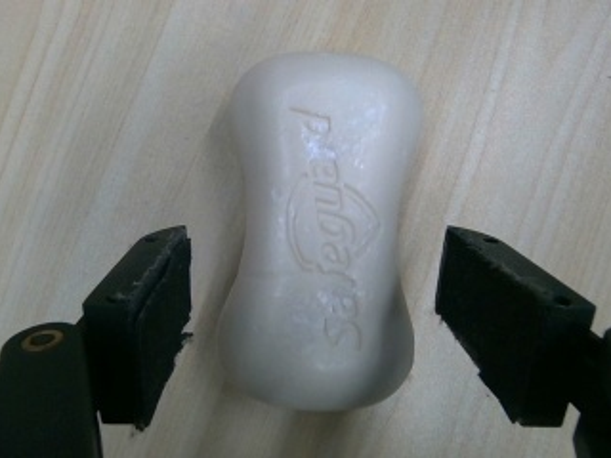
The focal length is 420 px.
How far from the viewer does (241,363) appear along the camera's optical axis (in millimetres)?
101

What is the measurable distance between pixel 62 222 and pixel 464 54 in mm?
139

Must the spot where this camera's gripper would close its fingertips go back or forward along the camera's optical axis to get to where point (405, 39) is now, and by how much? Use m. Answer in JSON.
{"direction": "forward", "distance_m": 0.021}

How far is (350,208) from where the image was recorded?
0.10 meters

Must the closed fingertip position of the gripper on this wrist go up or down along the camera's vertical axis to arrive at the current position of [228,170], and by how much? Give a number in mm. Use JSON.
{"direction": "up", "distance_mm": 26}

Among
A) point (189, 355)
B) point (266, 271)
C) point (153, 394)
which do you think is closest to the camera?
point (153, 394)

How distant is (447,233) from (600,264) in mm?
71

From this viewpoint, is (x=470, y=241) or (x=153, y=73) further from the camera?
(x=153, y=73)

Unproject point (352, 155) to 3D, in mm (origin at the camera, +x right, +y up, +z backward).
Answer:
(11, 18, -100)

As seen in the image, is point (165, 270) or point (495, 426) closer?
point (165, 270)

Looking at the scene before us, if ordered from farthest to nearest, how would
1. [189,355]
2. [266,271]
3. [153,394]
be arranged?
[189,355], [266,271], [153,394]

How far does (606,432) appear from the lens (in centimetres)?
6.1

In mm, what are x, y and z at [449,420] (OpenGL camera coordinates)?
(44, -59, -130)

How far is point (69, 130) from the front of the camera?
126 mm

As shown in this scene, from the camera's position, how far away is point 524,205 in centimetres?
13.5

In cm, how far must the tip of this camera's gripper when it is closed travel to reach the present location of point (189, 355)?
5.1

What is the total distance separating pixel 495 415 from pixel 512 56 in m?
0.11

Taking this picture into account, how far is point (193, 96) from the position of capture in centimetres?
12.9

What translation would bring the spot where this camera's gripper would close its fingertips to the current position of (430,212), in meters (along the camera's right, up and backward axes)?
(0.037, 0.013, -0.019)

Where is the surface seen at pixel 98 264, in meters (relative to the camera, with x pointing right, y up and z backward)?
(-0.065, -0.011, -0.125)

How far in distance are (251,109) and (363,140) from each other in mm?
29

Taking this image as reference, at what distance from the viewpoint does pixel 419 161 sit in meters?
0.13

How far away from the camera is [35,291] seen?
0.12 m

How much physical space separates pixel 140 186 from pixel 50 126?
0.04m

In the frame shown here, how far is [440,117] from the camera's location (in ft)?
0.44

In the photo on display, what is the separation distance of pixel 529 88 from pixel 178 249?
0.397 feet
